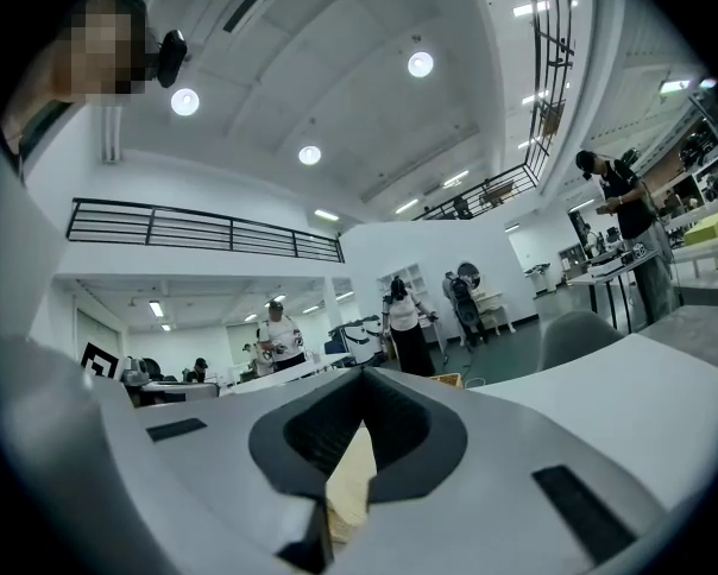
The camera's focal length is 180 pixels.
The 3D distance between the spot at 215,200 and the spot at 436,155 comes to 22.8 ft.
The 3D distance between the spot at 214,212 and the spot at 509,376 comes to 17.9 ft.
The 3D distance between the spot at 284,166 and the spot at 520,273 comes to 21.3 ft.
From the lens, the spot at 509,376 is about 4.9 ft away.
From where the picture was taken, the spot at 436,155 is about 17.2 ft away.
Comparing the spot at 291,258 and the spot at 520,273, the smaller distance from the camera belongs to the spot at 520,273.
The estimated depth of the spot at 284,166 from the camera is 14.7 ft.
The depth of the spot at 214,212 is 9.8 ft.
